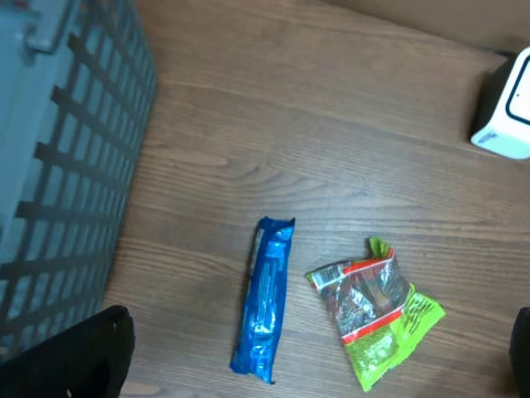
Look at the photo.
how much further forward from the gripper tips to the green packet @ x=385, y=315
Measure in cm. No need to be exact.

25

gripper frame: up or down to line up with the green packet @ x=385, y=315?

down

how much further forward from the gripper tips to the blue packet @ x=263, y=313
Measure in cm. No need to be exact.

24

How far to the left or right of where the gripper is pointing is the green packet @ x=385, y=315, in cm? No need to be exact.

right 8

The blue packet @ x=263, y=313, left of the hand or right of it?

left

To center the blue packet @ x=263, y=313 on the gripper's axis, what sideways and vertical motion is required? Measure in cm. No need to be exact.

left 6, down 22

